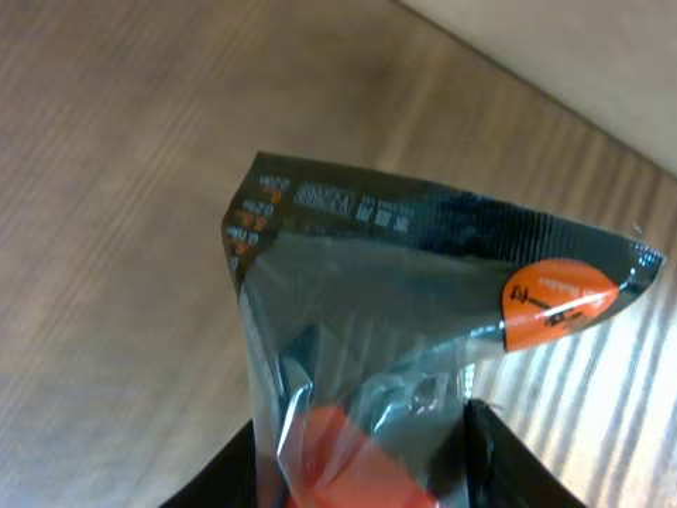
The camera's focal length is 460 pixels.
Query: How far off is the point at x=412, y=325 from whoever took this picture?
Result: 0.070 m.
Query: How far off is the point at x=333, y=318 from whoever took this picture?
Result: 0.074 m.
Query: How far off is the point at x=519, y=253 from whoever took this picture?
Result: 0.068 m.
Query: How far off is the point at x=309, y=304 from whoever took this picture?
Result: 0.075 m.
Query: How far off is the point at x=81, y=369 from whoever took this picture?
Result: 0.140 m.
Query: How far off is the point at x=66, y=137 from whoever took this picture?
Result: 0.144 m.
